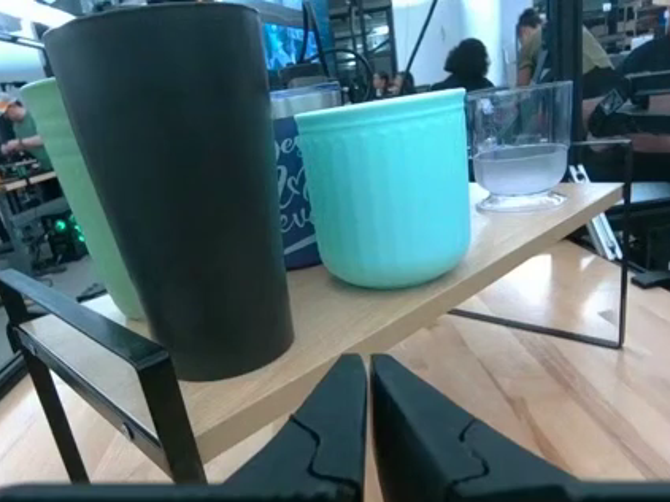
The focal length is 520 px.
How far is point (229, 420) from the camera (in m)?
0.18
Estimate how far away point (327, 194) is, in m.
0.25
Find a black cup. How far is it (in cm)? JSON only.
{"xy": [159, 69], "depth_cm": 15.7}
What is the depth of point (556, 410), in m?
0.39
